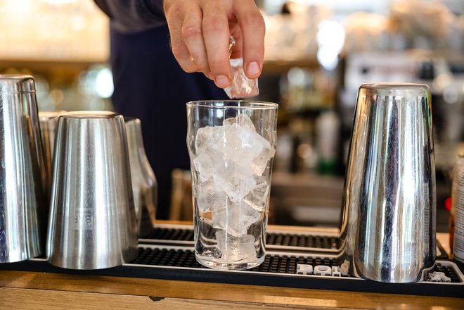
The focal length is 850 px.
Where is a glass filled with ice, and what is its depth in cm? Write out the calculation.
Position in the image: (230, 180)
Edge pixels: (229, 268), (232, 101)
Size in the image = √((232 − 229)² + (268 − 101)²) = 167 px
Actual size ≈ 15.2 cm
Depth = focal length × actual size / size in the image = 850 × 15.2 / 167 = 77.4 cm
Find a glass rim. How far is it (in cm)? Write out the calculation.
Position in the image: (233, 104)
Edge pixels: (186, 103), (278, 105)
Size in the image = √((278 − 186)² + (105 − 103)²) = 92 px
Actual size ≈ 8.5 cm
Depth = focal length × actual size / size in the image = 850 × 8.5 / 92 = 78.5 cm
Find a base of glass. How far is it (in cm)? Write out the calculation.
Position in the image: (226, 264)
Edge pixels: (197, 261), (260, 264)
Size in the image = √((260 − 197)² + (264 − 261)²) = 63 px
Actual size ≈ 5.9 cm
Depth = focal length × actual size / size in the image = 850 × 5.9 / 63 = 79.6 cm
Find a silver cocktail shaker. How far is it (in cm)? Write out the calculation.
Position in the image: (390, 185)
Edge pixels: (384, 281), (394, 84)
Size in the image = √((394 − 384)² + (281 − 84)²) = 197 px
Actual size ≈ 17.6 cm
Depth = focal length × actual size / size in the image = 850 × 17.6 / 197 = 75.9 cm
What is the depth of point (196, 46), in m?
0.756
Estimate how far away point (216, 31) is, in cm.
74.3
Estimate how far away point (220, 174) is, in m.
0.759
